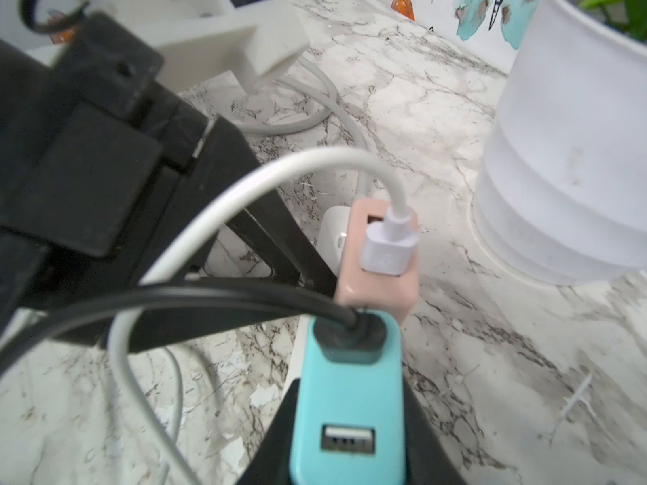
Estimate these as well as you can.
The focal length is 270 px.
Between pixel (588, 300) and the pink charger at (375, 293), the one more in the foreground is the pink charger at (375, 293).
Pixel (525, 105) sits 112 mm from the camera.
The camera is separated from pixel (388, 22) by 367 mm.
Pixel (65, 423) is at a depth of 130 mm.
